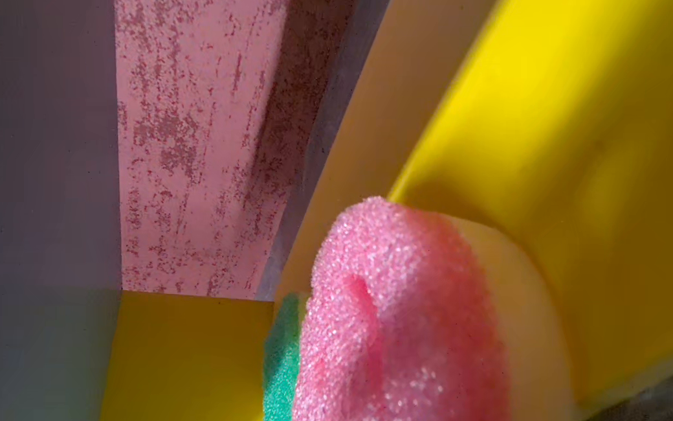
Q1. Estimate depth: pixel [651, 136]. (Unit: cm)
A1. 8.3 cm

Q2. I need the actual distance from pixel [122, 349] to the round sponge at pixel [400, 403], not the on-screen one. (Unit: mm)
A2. 298 mm

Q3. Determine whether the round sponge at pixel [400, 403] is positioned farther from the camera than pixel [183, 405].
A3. Nope

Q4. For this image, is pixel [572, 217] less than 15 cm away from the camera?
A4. Yep

